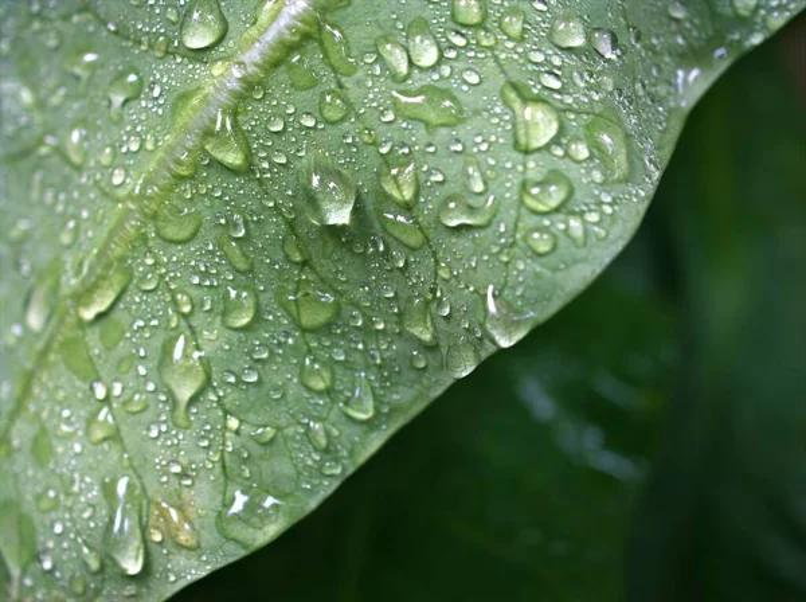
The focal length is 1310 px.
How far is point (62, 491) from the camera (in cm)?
14.5
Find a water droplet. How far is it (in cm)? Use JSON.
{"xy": [182, 374], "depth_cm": 13.9}
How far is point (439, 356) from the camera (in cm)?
13.2
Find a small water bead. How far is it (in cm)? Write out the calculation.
Pixel: (125, 526)
Edge pixels: (120, 477), (129, 574)
Span in the image = √((129 − 120)² + (574 − 477)²) = 97 px
Physical span ≈ 1.1 cm
Depth = focal length × physical span ÷ span in the image = 1310 × 1.1 ÷ 97 = 14.9 cm
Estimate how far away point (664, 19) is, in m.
0.14
